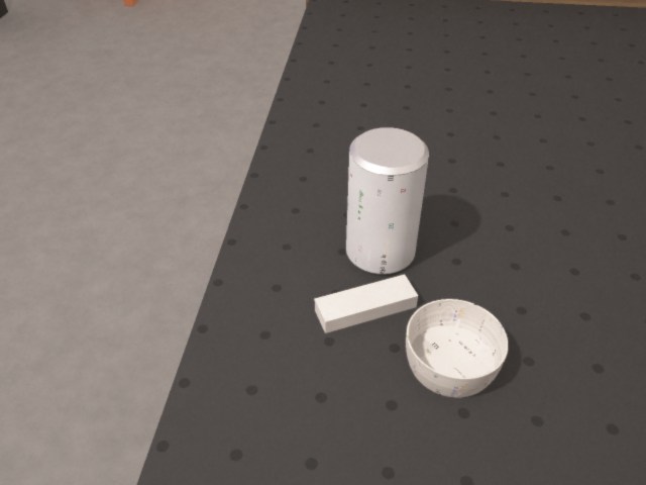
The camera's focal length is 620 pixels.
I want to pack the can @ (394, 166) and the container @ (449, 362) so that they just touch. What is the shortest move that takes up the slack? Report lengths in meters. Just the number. 0.06
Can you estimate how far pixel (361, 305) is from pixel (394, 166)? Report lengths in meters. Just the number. 0.12
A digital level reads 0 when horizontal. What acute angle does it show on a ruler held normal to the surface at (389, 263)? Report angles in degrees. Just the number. 0
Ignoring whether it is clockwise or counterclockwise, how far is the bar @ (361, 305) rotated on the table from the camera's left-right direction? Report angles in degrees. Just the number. 20
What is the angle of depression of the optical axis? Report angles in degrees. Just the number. 43
